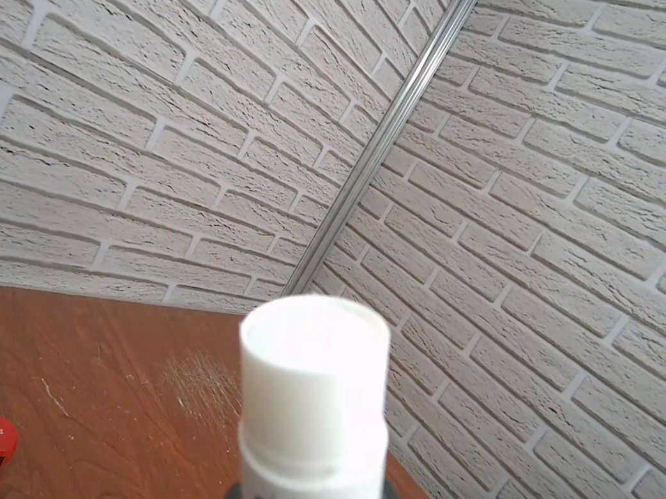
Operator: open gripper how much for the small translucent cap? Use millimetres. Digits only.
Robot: 22
